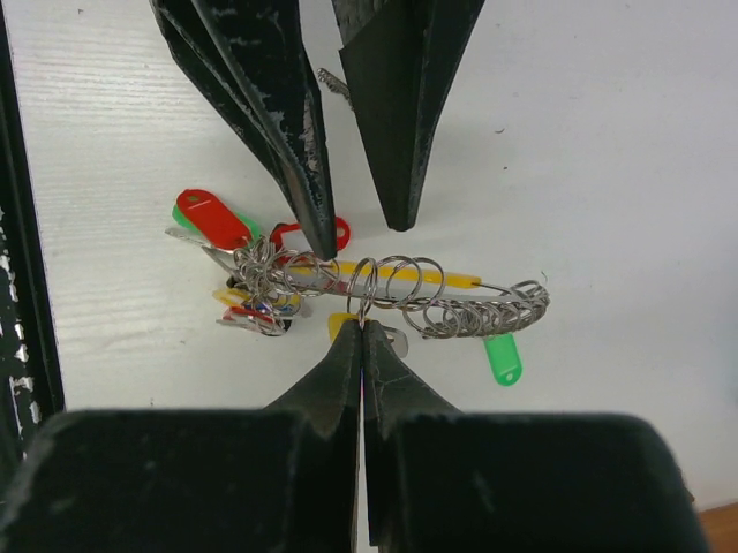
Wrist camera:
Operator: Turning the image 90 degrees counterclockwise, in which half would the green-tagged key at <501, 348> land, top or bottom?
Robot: Top
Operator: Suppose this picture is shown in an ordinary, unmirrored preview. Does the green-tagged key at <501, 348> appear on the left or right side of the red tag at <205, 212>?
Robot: Right
